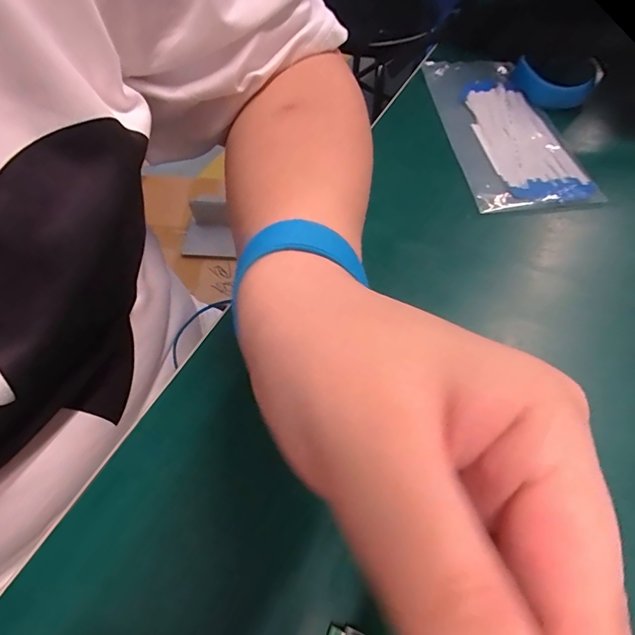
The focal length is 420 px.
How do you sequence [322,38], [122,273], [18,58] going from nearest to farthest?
[18,58], [122,273], [322,38]

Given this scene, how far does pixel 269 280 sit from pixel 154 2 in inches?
5.83

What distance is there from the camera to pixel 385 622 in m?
0.161

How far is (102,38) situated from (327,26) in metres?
0.137

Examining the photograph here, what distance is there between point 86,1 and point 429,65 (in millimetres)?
273

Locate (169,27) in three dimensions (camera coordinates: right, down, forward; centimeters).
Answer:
(-6.7, -13.2, 19.1)

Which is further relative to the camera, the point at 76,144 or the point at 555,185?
the point at 555,185

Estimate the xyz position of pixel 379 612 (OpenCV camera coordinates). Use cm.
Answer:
(2.4, 11.4, 16.2)

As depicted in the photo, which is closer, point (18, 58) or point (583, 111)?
point (18, 58)

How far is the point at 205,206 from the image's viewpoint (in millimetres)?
745

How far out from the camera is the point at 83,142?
151 millimetres

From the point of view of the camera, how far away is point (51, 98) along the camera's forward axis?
14.2cm

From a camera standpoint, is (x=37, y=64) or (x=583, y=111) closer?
(x=37, y=64)

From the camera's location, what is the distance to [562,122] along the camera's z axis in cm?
32.2

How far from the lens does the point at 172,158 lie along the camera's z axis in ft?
0.849

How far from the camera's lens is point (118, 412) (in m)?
0.239

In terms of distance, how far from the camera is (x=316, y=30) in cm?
24.1

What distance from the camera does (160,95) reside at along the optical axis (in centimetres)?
21.2

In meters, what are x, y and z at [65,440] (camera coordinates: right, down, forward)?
(-0.126, 0.061, 0.209)

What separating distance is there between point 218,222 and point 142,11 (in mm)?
578

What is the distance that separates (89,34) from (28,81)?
0.125 ft

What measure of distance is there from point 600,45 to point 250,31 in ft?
0.694

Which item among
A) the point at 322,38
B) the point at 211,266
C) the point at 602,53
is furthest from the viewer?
the point at 211,266
